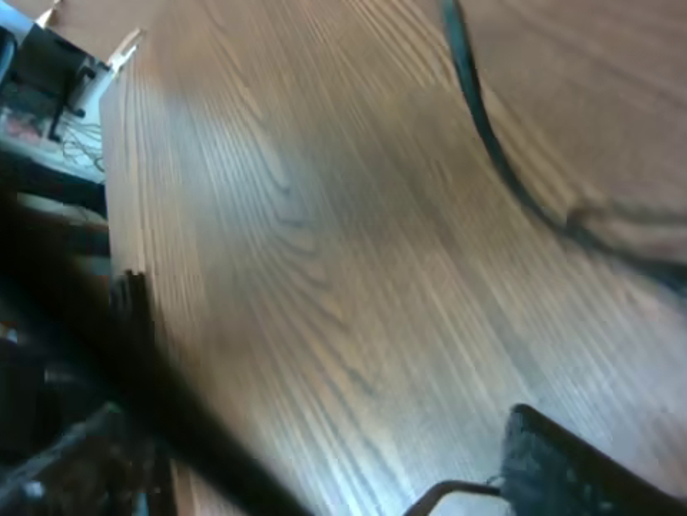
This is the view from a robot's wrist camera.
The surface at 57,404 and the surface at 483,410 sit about 30.1 centimetres from each other.
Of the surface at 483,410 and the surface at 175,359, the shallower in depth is the surface at 483,410.
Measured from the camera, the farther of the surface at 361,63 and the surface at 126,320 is the surface at 126,320.
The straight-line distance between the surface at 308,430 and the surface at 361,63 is 28.3 centimetres.
